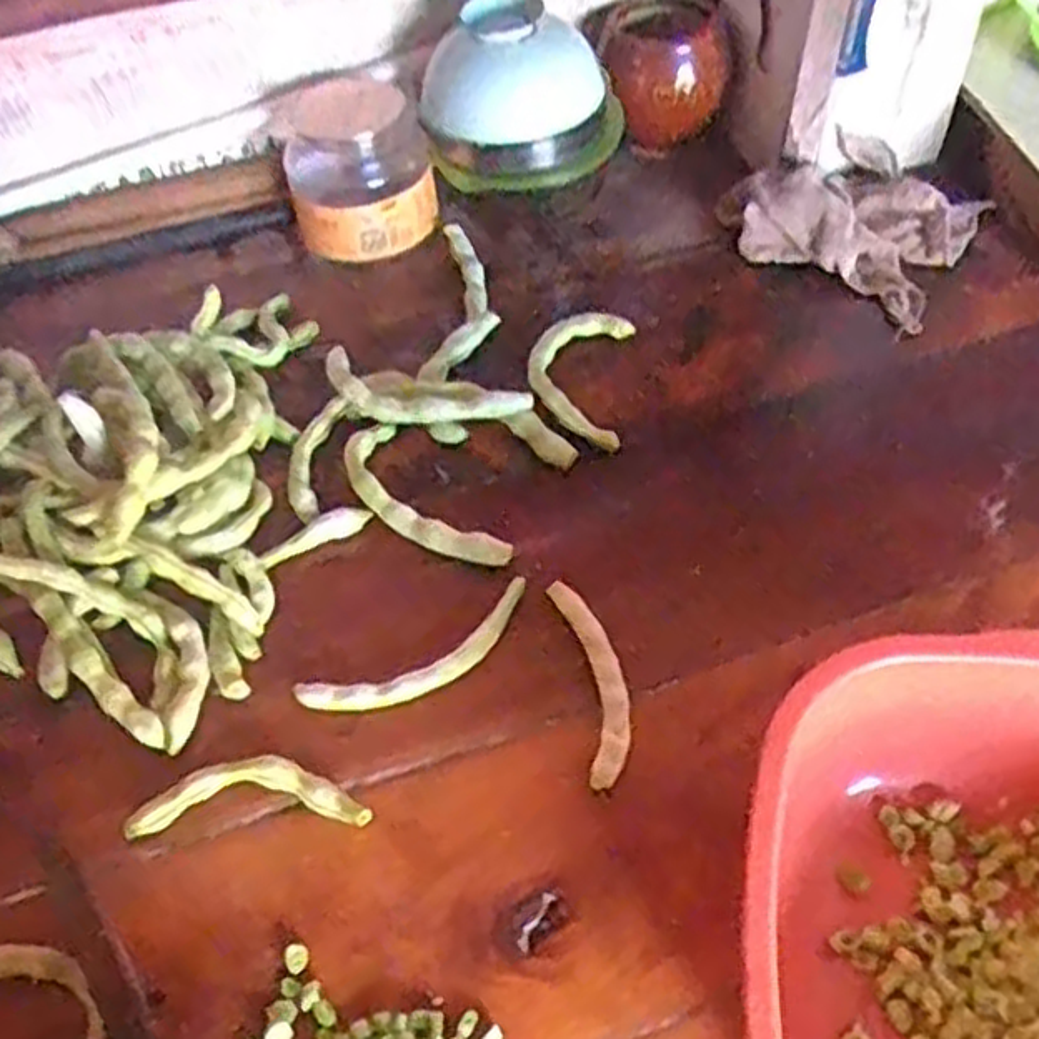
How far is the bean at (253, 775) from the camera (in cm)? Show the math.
Endpoints: (122, 828), (372, 812)
True size ≈ 12.8 cm
Size in the image = √((372 − 122)² + (828 − 812)²) = 251 px
Focal length ≈ 1080 px
Distance = focal length × true size ÷ size in the image = 1080 × 12.8 ÷ 251 = 55.1 cm
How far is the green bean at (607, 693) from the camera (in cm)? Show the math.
Endpoints: (559, 580), (607, 792)
True size ≈ 11.6 cm
Size in the image = √((607 − 559)² + (792 − 580)²) = 217 px
Distance = focal length × true size ÷ size in the image = 1080 × 11.6 ÷ 217 = 57.7 cm
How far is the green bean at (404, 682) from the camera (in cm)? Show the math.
Endpoints: (295, 699), (525, 586)
True size ≈ 14.0 cm
Size in the image = √((525 − 295)² + (699 − 586)²) = 256 px
Distance = focal length × true size ÷ size in the image = 1080 × 14.0 ÷ 256 = 59.1 cm
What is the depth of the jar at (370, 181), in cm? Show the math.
Endpoints: (360, 76), (360, 264)
True size ≈ 13.3 cm
Size in the image = 264 − 76 = 188 px
Distance = focal length × true size ÷ size in the image = 1080 × 13.3 ÷ 188 = 76.4 cm
